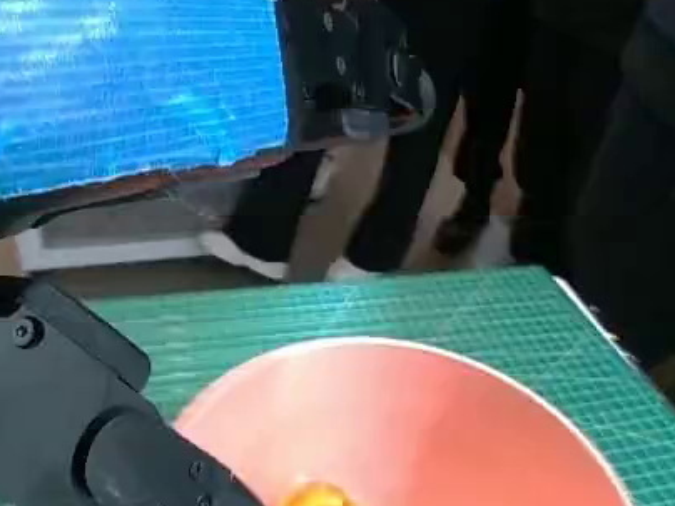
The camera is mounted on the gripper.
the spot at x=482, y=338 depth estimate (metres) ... 0.500
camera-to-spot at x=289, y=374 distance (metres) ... 0.334
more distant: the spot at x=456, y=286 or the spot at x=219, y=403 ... spot at x=456, y=286
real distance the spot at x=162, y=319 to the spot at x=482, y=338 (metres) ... 0.239
